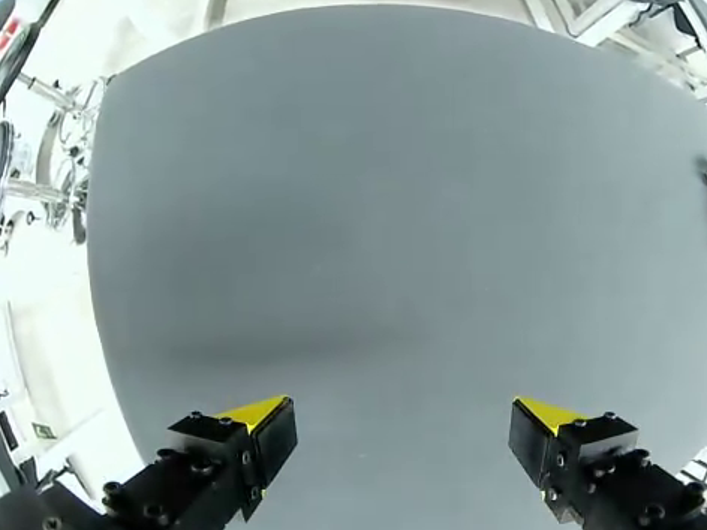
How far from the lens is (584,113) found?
235mm

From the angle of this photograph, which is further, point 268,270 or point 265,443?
point 268,270

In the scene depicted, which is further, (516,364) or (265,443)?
(516,364)

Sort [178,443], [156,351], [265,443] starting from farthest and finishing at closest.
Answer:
[156,351]
[265,443]
[178,443]

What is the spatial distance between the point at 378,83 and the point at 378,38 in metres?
0.05

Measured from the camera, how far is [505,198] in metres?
0.23

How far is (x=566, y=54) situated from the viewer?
235 mm

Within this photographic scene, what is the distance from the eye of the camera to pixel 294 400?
22.8cm

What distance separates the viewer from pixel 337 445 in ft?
0.75

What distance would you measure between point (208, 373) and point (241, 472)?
18.0cm

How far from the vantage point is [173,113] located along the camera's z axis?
0.742 feet

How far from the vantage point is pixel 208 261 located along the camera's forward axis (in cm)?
22.7

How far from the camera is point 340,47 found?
0.23 metres

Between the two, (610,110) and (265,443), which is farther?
(610,110)

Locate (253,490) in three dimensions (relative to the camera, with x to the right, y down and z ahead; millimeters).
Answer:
(-32, 64, 73)

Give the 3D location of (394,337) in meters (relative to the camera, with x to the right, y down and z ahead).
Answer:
(0.030, 0.054, 0.229)

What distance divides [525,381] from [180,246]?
30.8 cm

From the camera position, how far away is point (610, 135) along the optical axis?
236 mm

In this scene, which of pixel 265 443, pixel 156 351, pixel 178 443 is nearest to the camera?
pixel 178 443

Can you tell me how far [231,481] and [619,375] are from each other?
1.186 feet

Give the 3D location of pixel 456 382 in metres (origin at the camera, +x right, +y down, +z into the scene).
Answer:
(0.080, 0.093, 0.230)

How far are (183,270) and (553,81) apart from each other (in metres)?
0.38

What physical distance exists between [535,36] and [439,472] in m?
0.45
